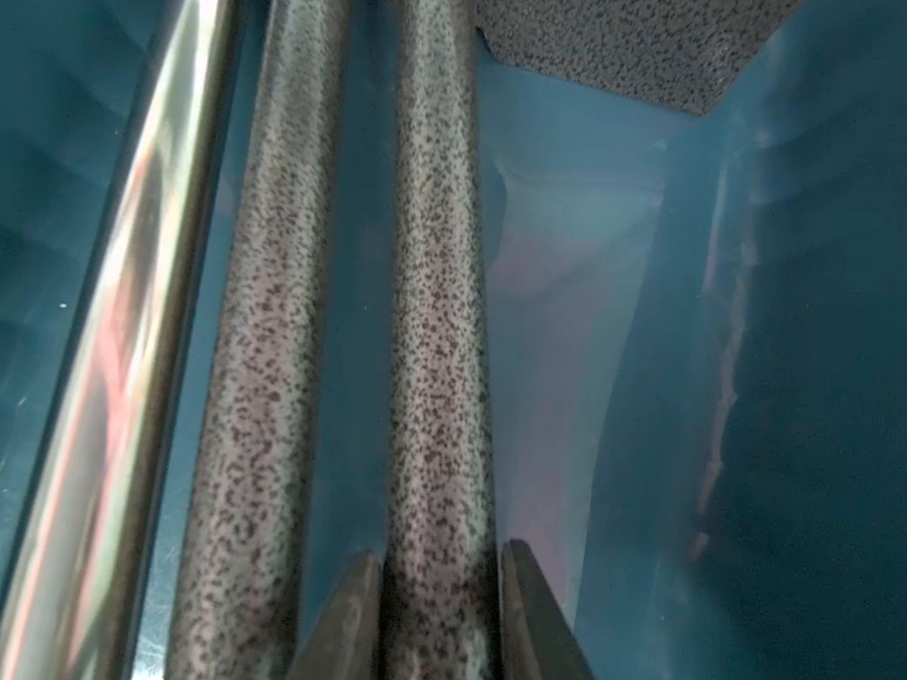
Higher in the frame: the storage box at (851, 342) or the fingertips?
The storage box at (851, 342).
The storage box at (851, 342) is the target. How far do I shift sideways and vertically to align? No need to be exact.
Right: 114 millimetres, up: 20 millimetres.
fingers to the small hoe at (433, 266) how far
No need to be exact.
Around 62 millimetres.
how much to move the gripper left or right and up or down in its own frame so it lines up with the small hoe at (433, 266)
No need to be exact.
Left: 2 millimetres, up: 48 millimetres.
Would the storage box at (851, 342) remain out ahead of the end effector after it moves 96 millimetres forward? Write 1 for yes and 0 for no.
0
